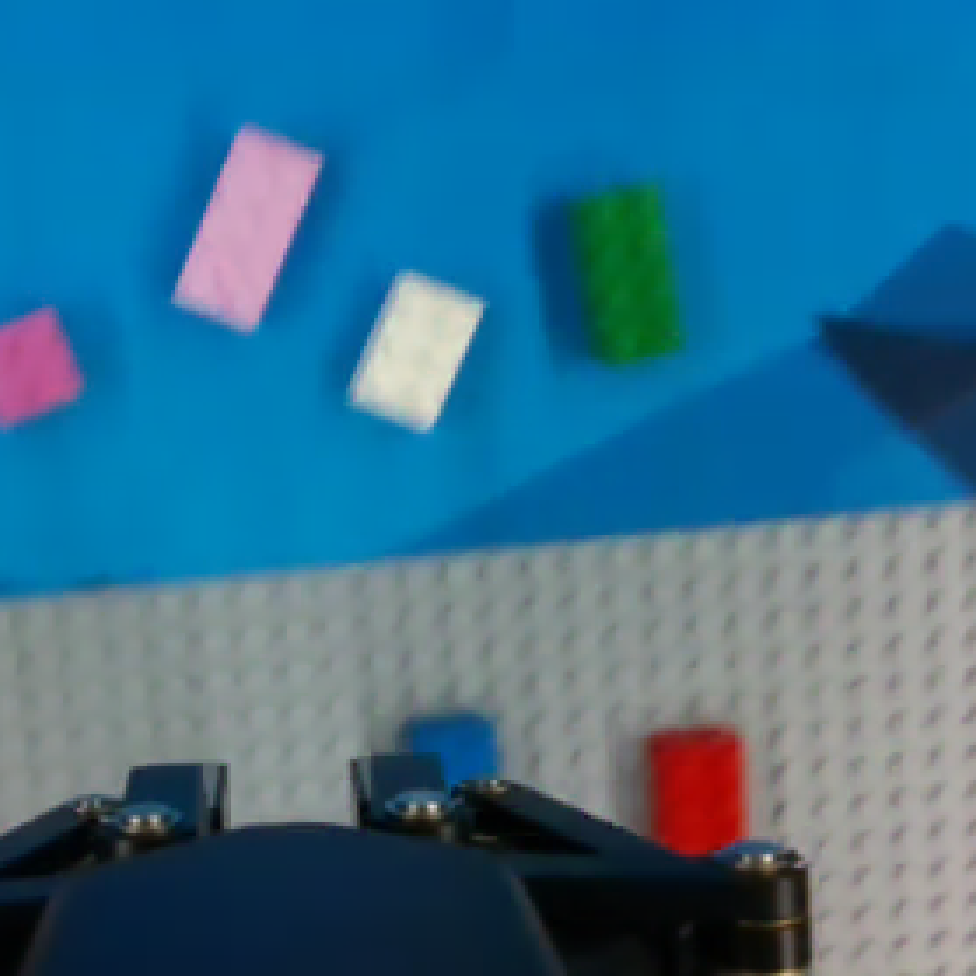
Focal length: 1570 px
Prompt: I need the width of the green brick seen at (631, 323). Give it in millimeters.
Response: 17 mm

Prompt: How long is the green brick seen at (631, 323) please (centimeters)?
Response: I'd guess 3 cm.

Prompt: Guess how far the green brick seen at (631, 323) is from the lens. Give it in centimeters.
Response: Somewhere near 30 cm.

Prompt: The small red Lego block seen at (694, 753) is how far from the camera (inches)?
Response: About 13 in from the camera.

